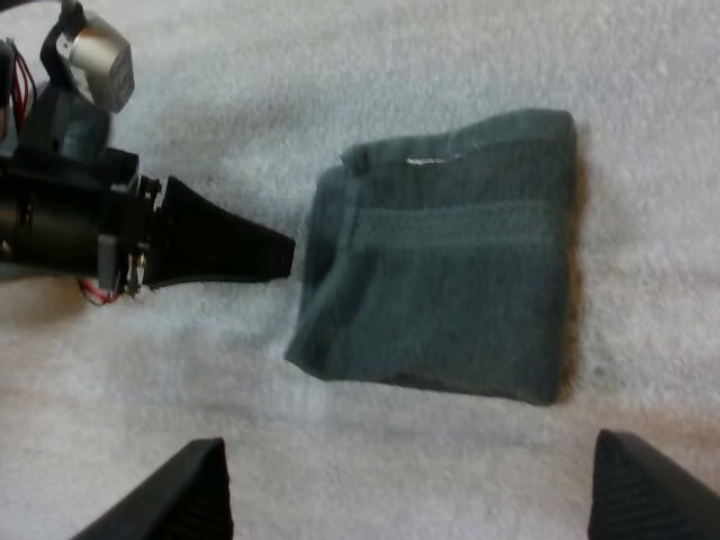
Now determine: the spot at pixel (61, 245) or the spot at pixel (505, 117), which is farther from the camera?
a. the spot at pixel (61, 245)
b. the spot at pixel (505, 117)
b. the spot at pixel (505, 117)
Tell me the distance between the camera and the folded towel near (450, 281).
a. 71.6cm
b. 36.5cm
b. 36.5cm
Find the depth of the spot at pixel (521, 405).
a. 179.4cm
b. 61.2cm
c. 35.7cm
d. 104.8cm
c. 35.7cm
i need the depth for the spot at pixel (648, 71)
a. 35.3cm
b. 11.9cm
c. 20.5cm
a. 35.3cm
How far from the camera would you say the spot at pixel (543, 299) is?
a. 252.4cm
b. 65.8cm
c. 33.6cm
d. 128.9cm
c. 33.6cm
